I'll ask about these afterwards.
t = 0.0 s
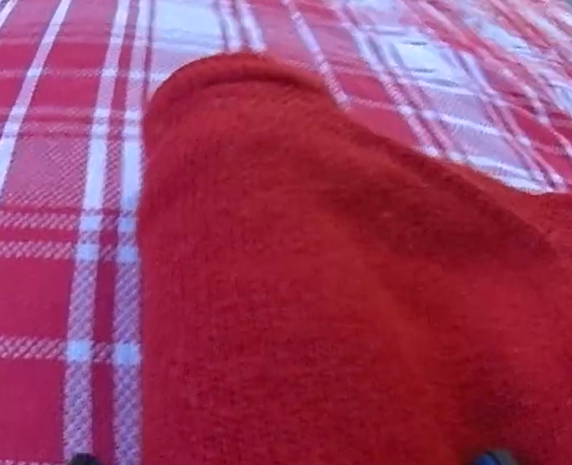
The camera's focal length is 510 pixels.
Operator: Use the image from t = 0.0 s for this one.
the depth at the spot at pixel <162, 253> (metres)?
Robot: 0.127
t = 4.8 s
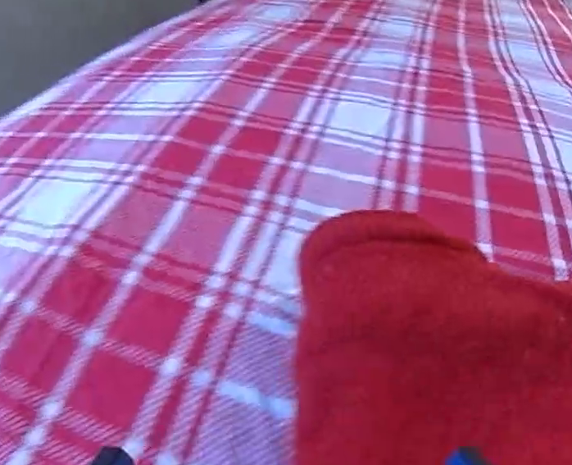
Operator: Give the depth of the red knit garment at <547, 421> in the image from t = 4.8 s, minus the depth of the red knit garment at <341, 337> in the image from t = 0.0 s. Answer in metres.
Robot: 0.036
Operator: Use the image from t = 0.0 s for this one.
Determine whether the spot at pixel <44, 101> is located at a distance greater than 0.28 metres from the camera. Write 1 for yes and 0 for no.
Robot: 0
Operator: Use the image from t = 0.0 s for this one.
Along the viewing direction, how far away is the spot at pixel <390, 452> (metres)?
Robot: 0.089
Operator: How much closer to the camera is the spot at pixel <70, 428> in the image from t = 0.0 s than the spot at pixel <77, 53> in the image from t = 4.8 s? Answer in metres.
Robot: 1.297
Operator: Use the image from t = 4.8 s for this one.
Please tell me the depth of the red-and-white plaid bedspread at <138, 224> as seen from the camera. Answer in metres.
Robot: 0.262
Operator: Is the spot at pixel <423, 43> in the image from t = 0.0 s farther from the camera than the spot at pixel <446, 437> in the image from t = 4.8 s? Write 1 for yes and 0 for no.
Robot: 1
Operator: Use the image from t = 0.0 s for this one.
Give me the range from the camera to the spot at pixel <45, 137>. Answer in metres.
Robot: 0.191
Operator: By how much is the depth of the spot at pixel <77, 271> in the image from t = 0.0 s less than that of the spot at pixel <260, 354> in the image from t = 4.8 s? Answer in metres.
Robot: 0.048
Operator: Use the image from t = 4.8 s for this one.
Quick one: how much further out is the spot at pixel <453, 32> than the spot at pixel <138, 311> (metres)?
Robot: 0.385
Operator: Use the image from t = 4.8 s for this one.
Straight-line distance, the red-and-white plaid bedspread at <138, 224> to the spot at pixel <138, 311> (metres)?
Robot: 0.066
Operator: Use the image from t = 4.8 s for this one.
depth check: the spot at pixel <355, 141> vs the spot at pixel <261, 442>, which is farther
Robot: spot at pixel <355, 141>
